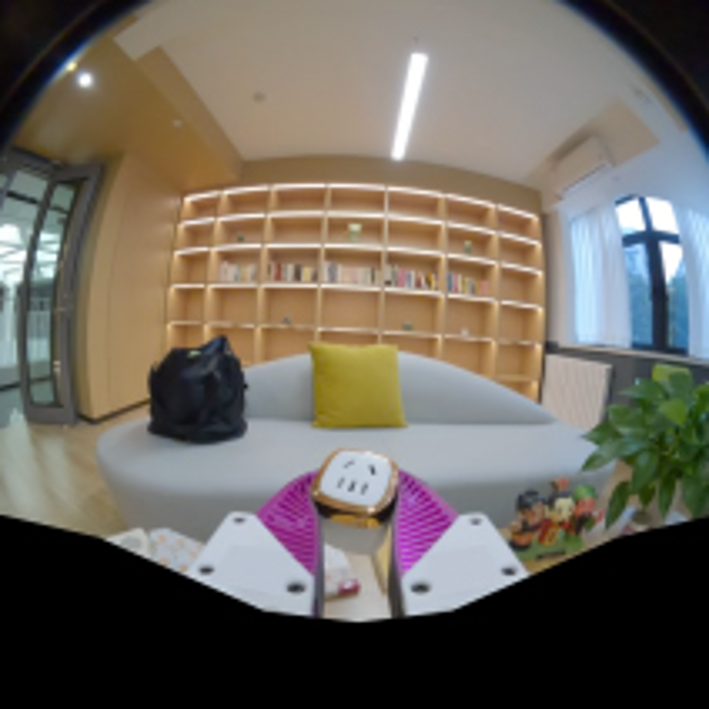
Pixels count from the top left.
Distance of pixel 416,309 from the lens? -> About 2.79m
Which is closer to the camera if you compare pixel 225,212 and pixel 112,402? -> Pixel 112,402
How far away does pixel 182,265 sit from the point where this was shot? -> About 2.59m
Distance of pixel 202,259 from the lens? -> About 2.72m
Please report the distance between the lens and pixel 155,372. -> About 0.78m
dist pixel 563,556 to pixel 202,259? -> About 3.43m
